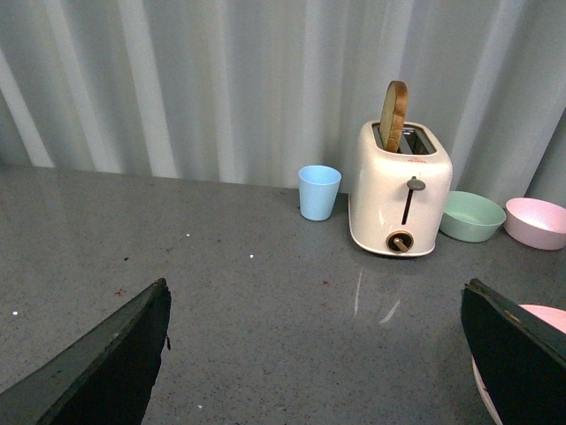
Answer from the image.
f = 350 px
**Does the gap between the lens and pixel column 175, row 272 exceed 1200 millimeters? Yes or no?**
no

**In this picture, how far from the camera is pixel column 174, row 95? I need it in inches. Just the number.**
27.5

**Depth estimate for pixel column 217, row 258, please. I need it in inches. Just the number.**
21.7

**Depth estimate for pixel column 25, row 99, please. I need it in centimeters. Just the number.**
74.3

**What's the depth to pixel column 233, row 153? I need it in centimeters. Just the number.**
73.1

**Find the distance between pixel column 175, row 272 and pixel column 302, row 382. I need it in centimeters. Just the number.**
25.1

